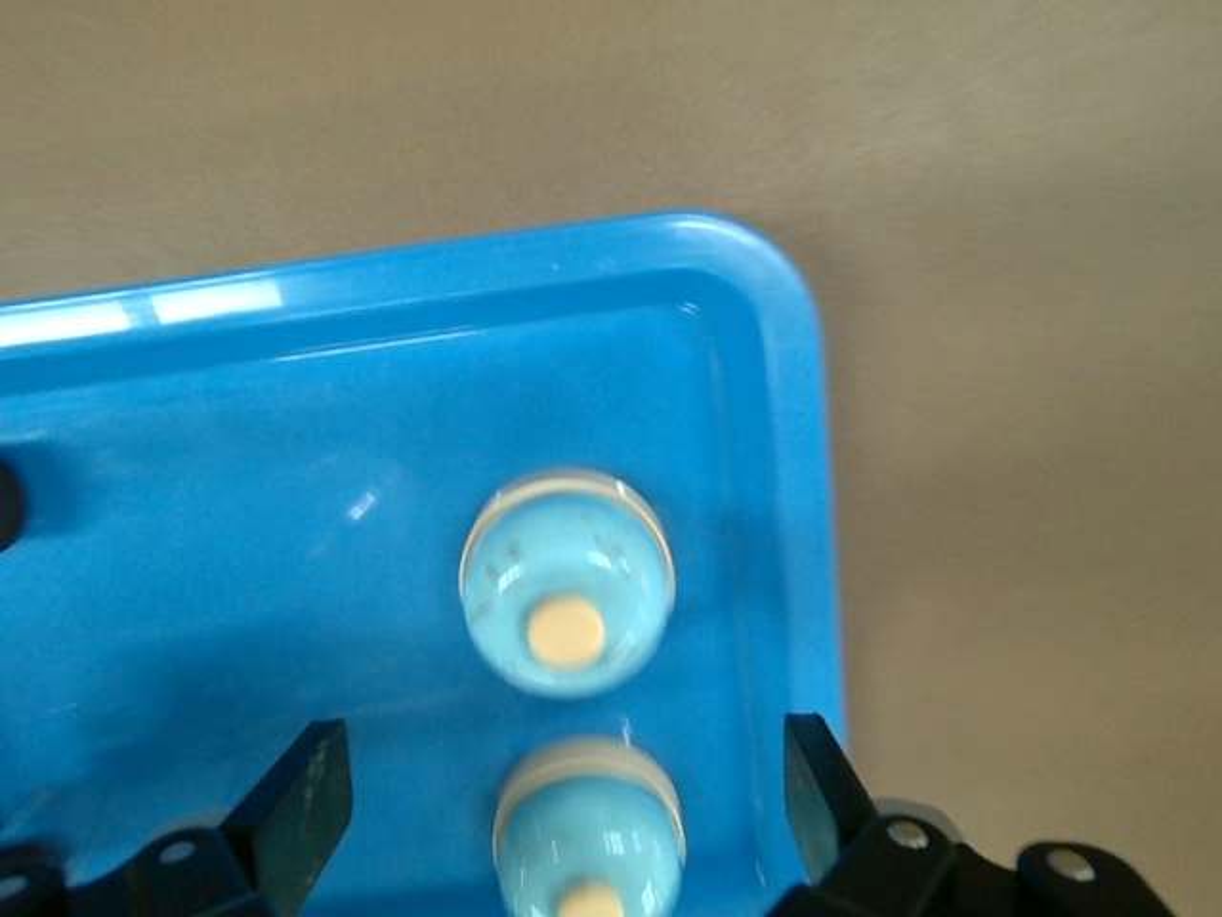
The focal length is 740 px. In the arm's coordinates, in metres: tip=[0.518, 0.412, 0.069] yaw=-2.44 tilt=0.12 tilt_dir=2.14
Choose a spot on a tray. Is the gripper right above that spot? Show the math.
Tray: pixel (256, 457)
Where the gripper would land: (574, 659)
Gap right in the picture ~ -0.098 m
Gap up in the picture ~ 0.046 m
Picture right, in the arm's axes = (cos(yaw), sin(yaw)) = (cos(-2.44), sin(-2.44)) = (-0.764, -0.645)
Picture up, in the arm's axes = (-sin(yaw), cos(yaw)) = (0.645, -0.764)
Move = gap right * picture right + gap up * picture up = -0.098 * (-0.764, -0.645) + 0.046 * (0.645, -0.764) = (0.105, 0.028) m
New position = tip + move = (0.518, 0.412) + (0.105, 0.028) = (0.623, 0.440) m
Length of the move = sqrt(0.105**2 + 0.028**2) = 0.109 m
Lined up (within 0.02 m)? 0.109 >= 0.02, so no
